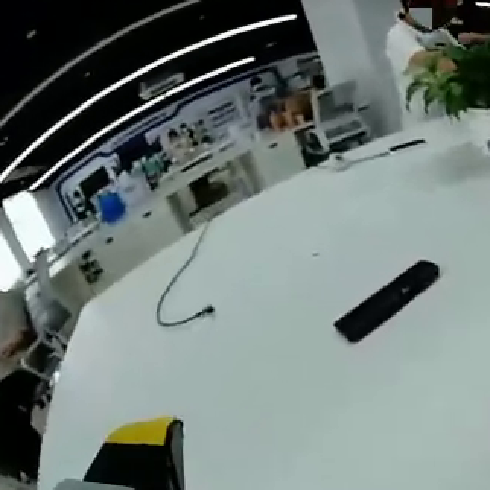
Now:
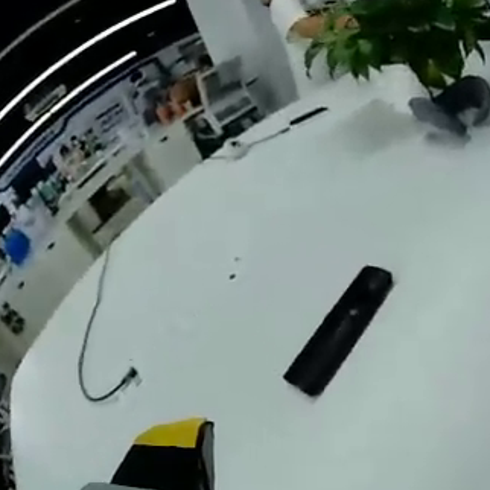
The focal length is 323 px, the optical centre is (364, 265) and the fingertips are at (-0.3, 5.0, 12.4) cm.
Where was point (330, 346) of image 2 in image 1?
[377, 310]
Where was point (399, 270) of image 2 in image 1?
[447, 267]
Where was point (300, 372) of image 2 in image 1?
[348, 323]
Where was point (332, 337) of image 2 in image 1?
[380, 304]
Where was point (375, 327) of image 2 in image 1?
[417, 304]
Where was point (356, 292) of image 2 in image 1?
[408, 278]
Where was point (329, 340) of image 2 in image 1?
[377, 305]
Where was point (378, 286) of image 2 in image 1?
[426, 276]
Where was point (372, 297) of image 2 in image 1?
[419, 282]
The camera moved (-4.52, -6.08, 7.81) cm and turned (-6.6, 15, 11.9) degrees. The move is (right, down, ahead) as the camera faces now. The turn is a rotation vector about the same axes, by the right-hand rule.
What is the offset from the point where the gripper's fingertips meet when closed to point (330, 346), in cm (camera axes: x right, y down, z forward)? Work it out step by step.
Match in image 1: (377, 310)
Lens distortion: small
With the camera's turn undone = (377, 310) rotated by (6.6, -15, -11.9) degrees = (297, 278)
Parallax in y = 278 − 346 = -68 px
Pixels from centre = 278 − 265 = 13 px
Depth = (focal length × move down − pixels from centre × move ahead) ÷ parallax = (323 × (-6.08) − 13 × 7.81) ÷ (-68) = (-1963.84 − 101.53) ÷ (-68) = -2065.37 ÷ (-68) = 30.4 cm
Right of the camera ≈ -3.3 cm
Down from the camera ≈ 7.9 cm
Offset = (right, down, depth) − fingertips = (-3.3, 7.9, 30.4) − (-0.3, 5.0, 12.4) = (-3.0, 2.9, 18.0) cm
Between the fingers? no
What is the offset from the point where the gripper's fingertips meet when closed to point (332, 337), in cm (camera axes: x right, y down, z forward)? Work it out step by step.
Match in image 1: (380, 304)
Lens distortion: small
With the camera's turn undone = (380, 304) rotated by (6.6, -15, -11.9) degrees = (299, 272)
Parallax in y = 272 − 337 = -65 px
Pixels from centre = 272 − 265 = 7 px
Depth = (focal length × move down − pixels from centre × move ahead) ÷ parallax = (323 × (-6.08) − 7 × 7.81) ÷ (-65) = (-1963.84 − 54.67) ÷ (-65) = -2018.51 ÷ (-65) = 31.1 cm
Right of the camera ≈ -3.2 cm
Down from the camera ≈ 7.0 cm
Offset = (right, down, depth) − fingertips = (-3.2, 7.0, 31.1) − (-0.3, 5.0, 12.4) = (-2.9, 2.0, 18.7) cm
Between the fingers? no
